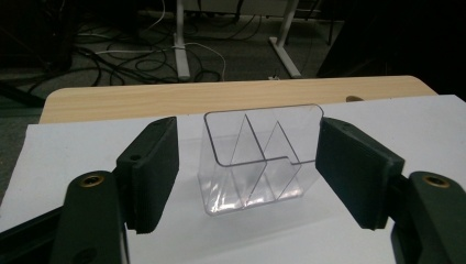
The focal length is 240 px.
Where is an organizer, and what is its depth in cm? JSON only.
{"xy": [257, 172], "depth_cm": 21.0}
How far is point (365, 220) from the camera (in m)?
0.080
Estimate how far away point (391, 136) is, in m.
0.400
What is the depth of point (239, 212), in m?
0.273
